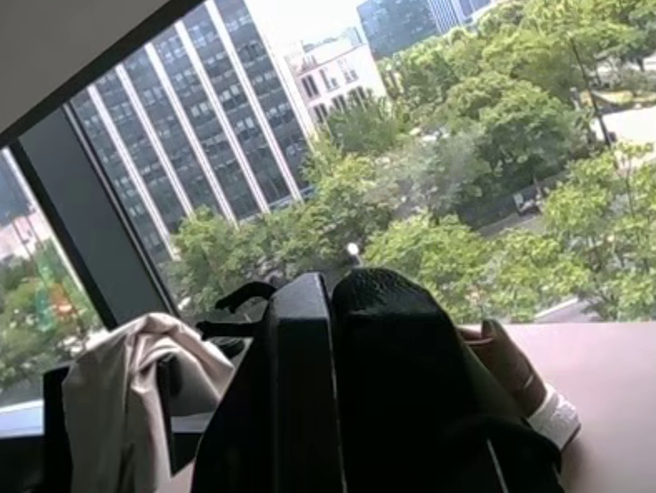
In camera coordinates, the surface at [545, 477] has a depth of 0.063 meters.
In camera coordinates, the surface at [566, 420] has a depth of 0.521 meters.
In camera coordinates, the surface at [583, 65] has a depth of 0.958 meters.
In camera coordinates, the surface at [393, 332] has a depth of 0.069 meters.
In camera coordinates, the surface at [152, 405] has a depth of 0.970 meters.
